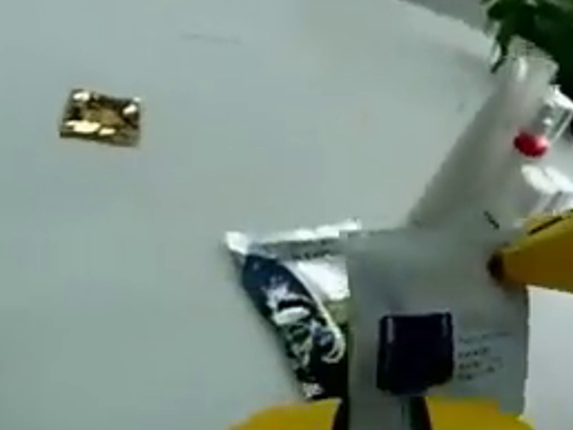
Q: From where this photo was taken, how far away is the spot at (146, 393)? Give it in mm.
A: 214 millimetres
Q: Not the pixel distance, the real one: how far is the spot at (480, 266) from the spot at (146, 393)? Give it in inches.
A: 6.6 inches
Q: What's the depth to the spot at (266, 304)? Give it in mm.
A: 283 millimetres
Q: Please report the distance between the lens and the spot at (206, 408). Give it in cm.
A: 22.0 centimetres
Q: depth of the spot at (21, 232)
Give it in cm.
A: 25.1 centimetres
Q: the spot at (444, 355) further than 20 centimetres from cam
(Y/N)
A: N
